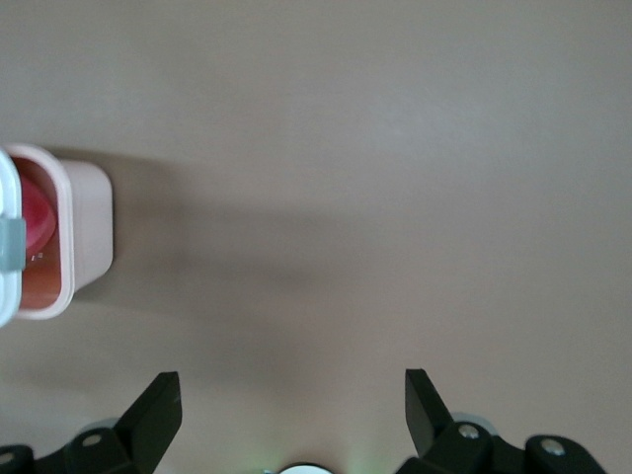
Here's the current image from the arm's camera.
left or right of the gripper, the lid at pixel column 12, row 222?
Left.
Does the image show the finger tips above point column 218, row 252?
No.
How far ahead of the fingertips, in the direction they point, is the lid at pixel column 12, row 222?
9.9 inches.
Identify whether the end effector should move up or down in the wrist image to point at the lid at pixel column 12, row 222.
Up.
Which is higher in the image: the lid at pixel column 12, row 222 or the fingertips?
The lid at pixel column 12, row 222.
